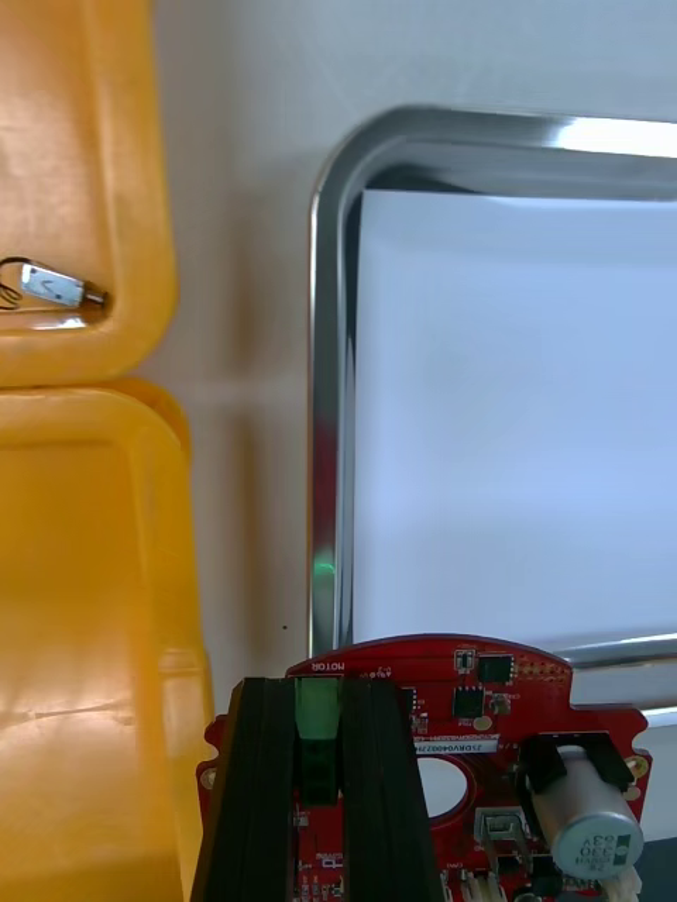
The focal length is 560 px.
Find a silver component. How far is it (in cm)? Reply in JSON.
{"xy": [35, 279], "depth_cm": 19.5}
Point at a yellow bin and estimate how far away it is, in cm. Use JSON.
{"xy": [105, 687], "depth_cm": 24.4}
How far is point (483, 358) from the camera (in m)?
0.23
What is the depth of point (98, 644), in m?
0.24
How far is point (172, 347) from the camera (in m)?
0.22
